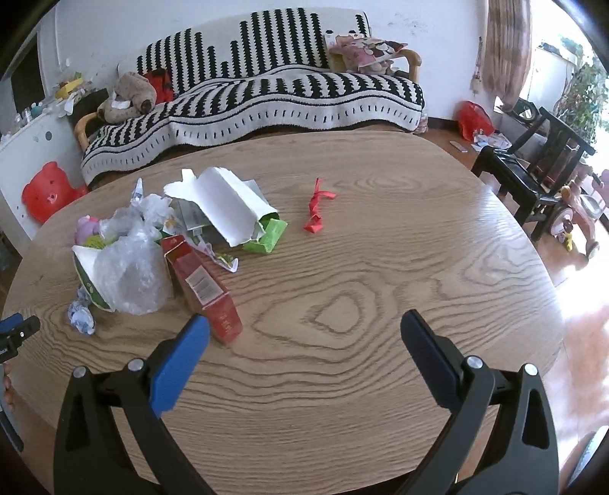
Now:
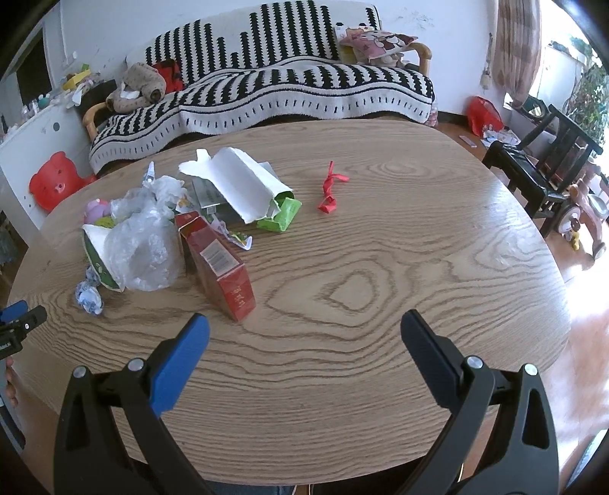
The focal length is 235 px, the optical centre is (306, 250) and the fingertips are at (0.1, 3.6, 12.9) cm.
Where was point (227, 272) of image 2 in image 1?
[212, 301]
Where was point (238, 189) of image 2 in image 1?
[223, 211]
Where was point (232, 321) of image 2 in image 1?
[221, 344]
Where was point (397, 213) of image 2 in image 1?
[387, 230]
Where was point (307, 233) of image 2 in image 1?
[294, 253]
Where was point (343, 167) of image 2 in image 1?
[332, 183]
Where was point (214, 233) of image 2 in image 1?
[200, 258]
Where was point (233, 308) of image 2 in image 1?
[220, 333]
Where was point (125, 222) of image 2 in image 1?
[113, 245]
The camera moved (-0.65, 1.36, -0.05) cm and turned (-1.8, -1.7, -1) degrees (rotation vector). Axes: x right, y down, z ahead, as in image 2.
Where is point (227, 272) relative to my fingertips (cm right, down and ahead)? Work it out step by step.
Match in image 1: (212, 301)
Lens distortion: too large to triangulate
Depth ~ 15.1 cm
Right of the camera ~ -5.3 cm
Down from the camera ~ 1.5 cm
Offset = (right, down, depth) - fingertips = (-5.3, 1.5, 15.1) - (0.1, 3.6, 12.9) = (-5.4, -2.1, 2.2) cm
If I closed now, would that point be between the fingertips? no
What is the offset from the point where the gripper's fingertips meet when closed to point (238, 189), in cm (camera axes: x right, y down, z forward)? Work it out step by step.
Match in image 1: (223, 211)
Lens distortion: too large to triangulate
Depth ~ 22.5 cm
Right of the camera ~ -6.9 cm
Down from the camera ~ -6.1 cm
Offset = (right, down, depth) - fingertips = (-6.9, -6.1, 22.5) - (0.1, 3.6, 12.9) = (-7.0, -9.7, 9.6) cm
If I closed now, would that point be between the fingertips? no
